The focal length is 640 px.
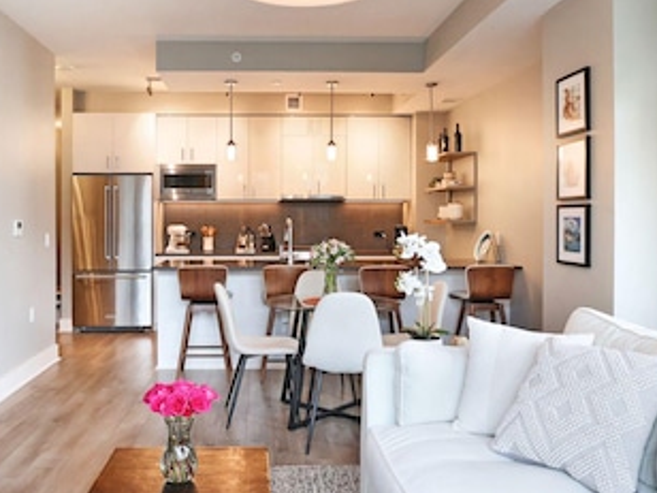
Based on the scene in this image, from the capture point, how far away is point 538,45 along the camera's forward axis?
4825mm

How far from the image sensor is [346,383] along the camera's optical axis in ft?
16.6

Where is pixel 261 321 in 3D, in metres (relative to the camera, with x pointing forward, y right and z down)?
(5.45, -0.59, 0.64)

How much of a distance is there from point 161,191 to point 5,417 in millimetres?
3784

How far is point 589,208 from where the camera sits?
360 cm

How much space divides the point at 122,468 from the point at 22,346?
3.24 meters

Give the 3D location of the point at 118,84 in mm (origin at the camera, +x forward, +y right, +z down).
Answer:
(6973, -2387, -1830)

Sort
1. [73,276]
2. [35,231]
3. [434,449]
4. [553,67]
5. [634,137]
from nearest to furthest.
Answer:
[434,449] → [634,137] → [553,67] → [35,231] → [73,276]

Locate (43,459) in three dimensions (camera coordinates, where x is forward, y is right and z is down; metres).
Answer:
(3.28, -1.51, 1.13)

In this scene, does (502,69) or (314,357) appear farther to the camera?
(502,69)

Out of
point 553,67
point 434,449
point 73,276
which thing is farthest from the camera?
point 73,276

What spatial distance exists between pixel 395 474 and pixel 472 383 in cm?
54

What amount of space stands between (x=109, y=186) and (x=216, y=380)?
317 cm

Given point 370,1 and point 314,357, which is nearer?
point 314,357

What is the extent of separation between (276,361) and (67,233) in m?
3.24

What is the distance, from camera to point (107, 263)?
7.10 meters

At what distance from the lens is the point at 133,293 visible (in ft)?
23.4

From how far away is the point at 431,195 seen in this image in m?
7.81

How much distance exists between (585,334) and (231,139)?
17.9 ft

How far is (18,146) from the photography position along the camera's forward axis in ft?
15.4

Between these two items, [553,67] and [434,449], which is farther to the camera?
[553,67]

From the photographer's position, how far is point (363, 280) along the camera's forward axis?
495 centimetres

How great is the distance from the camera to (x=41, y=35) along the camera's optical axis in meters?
4.95
